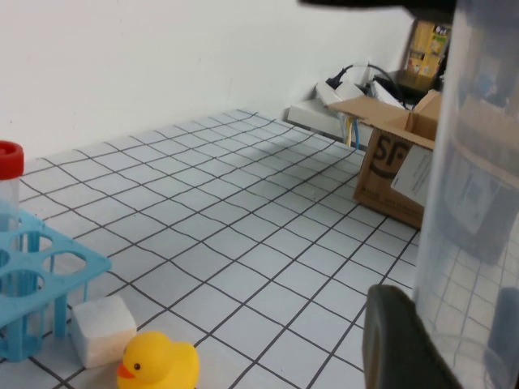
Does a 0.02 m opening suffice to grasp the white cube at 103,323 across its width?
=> No
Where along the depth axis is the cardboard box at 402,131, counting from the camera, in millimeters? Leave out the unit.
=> 566
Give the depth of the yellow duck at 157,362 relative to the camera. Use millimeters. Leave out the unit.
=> 278
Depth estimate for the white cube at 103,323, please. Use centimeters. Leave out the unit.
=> 30.7
